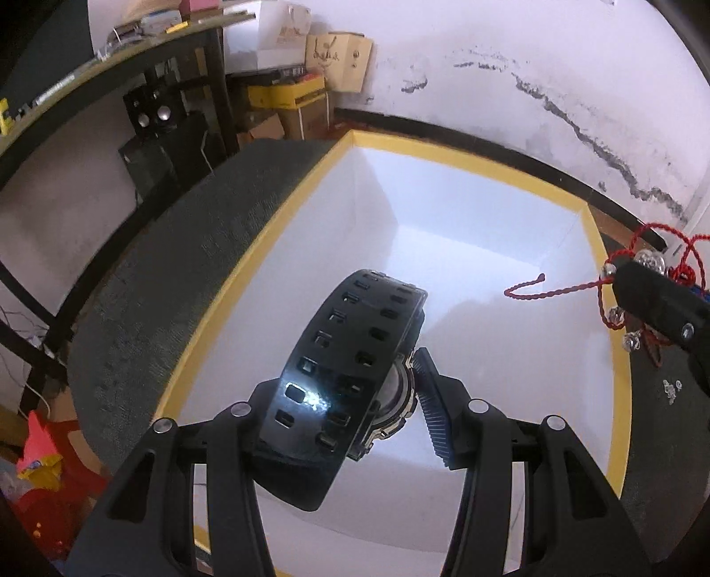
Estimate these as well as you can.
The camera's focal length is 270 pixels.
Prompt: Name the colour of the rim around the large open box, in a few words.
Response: Yellow

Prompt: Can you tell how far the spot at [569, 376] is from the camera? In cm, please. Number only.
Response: 15.9

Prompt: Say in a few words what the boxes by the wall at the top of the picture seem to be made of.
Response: Mostly cardboard

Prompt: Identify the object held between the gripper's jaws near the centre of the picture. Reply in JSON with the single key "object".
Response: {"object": "wristwatch"}

